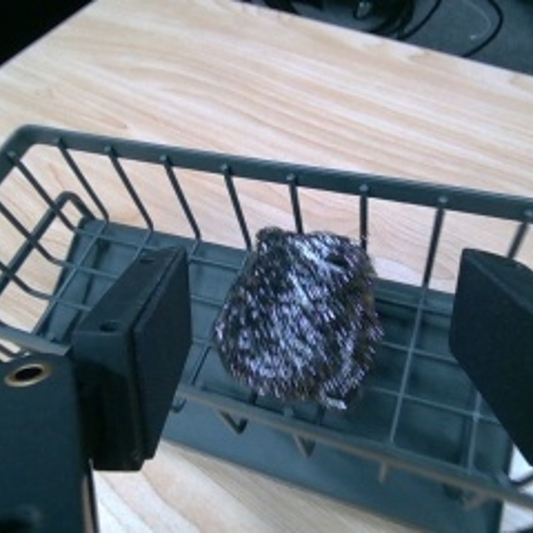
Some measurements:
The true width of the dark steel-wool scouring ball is 5.2 cm.
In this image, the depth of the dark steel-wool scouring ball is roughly 14.4 cm.
